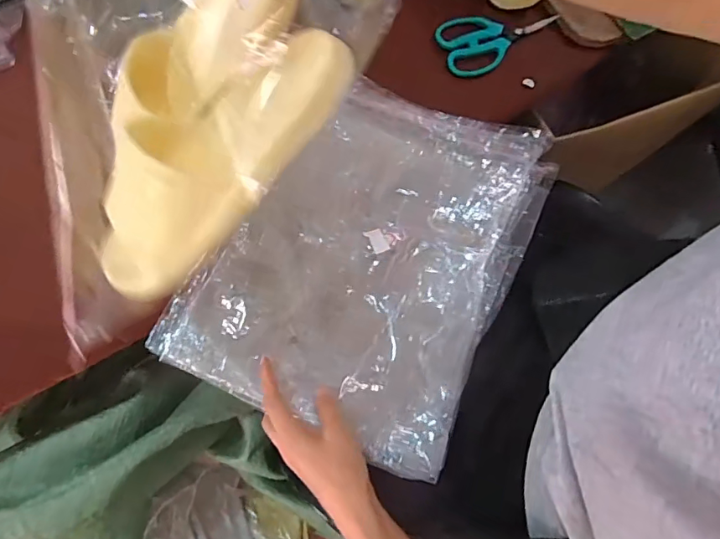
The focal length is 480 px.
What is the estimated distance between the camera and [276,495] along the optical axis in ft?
2.222

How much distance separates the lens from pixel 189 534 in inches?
28.76

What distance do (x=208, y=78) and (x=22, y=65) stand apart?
0.370 metres

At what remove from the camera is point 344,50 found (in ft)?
1.026

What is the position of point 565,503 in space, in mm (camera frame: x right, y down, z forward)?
(141, 162, 346)

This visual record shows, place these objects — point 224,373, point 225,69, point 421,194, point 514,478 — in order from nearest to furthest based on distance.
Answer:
point 225,69 < point 514,478 < point 224,373 < point 421,194

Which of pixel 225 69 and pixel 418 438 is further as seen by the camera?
pixel 418 438

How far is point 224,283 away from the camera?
1.617 ft

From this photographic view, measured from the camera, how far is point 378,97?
1.913 ft

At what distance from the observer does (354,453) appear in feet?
1.351

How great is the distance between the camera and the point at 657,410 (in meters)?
0.278

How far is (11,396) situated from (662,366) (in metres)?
0.569

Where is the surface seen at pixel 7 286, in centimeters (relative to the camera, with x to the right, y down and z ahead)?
(-39.2, 1.9, 50.2)

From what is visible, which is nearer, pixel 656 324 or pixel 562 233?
pixel 656 324

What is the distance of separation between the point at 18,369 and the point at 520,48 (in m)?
0.710

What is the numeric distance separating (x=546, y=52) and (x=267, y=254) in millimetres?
442

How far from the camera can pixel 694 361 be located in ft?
0.863

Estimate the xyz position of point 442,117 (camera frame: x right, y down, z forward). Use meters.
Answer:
(0.095, -0.179, 0.576)

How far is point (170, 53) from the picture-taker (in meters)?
0.364

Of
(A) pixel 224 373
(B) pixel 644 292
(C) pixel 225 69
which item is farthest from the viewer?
(A) pixel 224 373

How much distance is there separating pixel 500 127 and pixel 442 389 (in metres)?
0.292

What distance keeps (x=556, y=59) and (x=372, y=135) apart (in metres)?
0.264
